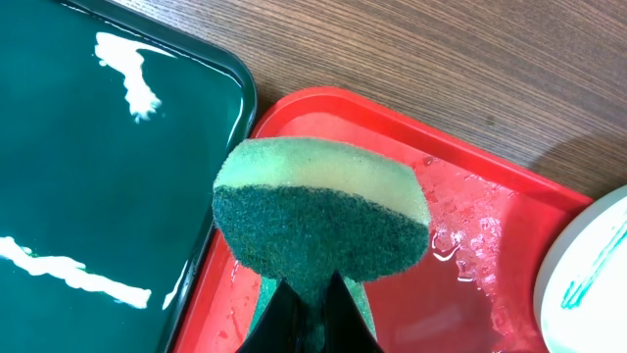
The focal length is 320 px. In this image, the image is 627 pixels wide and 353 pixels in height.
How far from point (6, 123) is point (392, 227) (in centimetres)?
22.3

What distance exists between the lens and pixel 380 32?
20.7cm

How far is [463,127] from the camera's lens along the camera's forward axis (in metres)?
0.227

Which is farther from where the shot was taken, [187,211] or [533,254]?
[533,254]

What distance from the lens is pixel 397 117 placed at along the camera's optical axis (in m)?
0.200

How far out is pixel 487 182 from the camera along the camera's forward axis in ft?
0.769

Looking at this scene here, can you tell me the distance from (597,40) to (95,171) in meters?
0.355

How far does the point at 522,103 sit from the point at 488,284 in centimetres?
14.2

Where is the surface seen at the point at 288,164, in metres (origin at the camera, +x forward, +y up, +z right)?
(0.079, 0.003, -0.007)

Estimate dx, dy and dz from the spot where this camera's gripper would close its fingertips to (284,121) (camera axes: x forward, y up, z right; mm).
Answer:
(105, 69, -18)

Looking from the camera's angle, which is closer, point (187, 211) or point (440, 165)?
point (187, 211)

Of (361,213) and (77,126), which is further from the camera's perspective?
(77,126)

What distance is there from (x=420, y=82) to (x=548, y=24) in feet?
0.338

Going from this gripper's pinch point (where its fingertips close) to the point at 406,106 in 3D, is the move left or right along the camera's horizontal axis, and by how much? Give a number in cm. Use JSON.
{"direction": "right", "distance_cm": 6.4}

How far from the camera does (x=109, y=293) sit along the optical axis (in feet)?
0.674

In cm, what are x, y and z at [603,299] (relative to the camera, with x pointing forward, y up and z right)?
(26.1, -10.1, 23.9)

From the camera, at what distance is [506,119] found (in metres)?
0.231

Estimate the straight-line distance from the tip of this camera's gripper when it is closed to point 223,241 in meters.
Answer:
0.124

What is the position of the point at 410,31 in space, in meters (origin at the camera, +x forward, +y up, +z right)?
(0.209, 0.096, 0.064)

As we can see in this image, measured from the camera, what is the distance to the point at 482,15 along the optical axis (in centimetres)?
21.5

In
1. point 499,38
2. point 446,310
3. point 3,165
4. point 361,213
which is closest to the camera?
point 361,213

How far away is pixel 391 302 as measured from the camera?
240 millimetres

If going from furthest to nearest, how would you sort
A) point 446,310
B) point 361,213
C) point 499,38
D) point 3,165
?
point 446,310
point 499,38
point 3,165
point 361,213

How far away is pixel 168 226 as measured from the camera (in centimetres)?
20.3

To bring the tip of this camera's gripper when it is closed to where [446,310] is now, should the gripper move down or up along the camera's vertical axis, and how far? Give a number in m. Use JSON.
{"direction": "down", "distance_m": 0.071}

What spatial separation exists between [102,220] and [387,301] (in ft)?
0.669

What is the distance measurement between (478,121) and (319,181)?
0.640 feet
